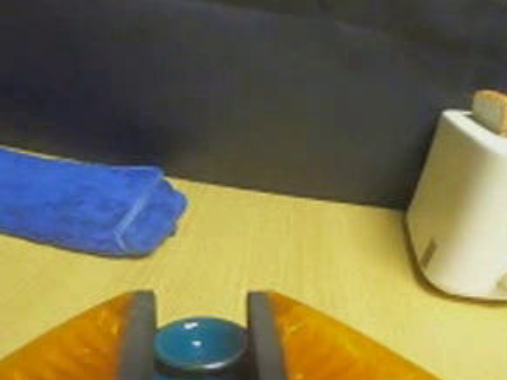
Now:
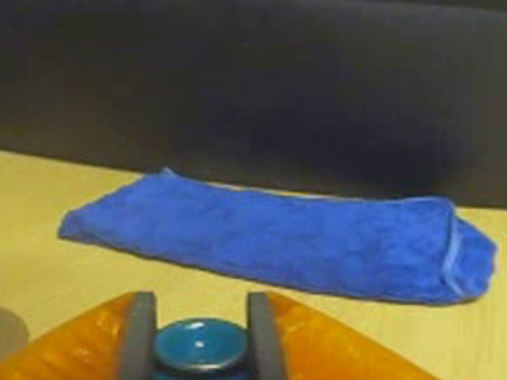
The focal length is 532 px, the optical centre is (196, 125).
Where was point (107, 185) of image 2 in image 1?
out of view
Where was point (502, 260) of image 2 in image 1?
[186, 226]
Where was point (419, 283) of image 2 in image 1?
[92, 234]
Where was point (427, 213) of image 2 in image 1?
[138, 179]
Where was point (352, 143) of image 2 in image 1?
[74, 112]
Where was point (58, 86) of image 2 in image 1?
out of view
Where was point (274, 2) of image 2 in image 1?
out of view
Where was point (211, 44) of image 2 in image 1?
out of view
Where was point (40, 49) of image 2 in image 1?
out of view
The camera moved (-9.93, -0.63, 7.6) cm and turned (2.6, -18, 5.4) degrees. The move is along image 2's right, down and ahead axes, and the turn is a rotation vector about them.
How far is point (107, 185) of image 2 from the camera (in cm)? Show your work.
Match in image 1: out of view, so can't triangulate
Depth by eye: about 56.2 cm
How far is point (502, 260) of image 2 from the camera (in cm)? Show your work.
Match in image 1: (186, 226)
Lens distortion: too large to triangulate
Depth by eye: about 35.6 cm
